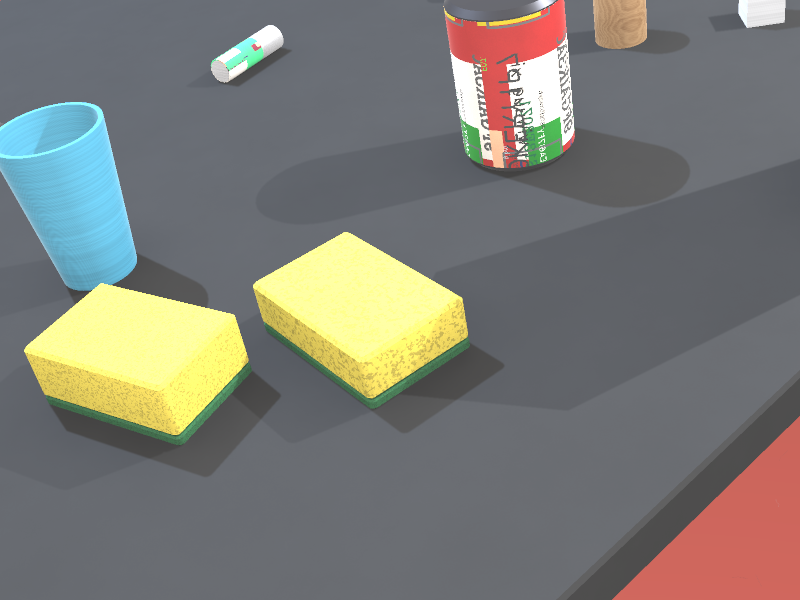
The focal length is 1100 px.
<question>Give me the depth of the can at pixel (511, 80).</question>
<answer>I'd say 67.5 cm.</answer>
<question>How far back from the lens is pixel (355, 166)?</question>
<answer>I'd say 75.8 cm.</answer>
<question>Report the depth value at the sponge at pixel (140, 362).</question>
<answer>54.9 cm, roughly.</answer>
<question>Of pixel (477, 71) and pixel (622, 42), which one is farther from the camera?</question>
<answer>I think pixel (622, 42).</answer>
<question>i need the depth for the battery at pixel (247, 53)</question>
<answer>Somewhere near 91.2 cm.</answer>
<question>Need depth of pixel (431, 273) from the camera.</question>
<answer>Maybe 63.9 cm.</answer>
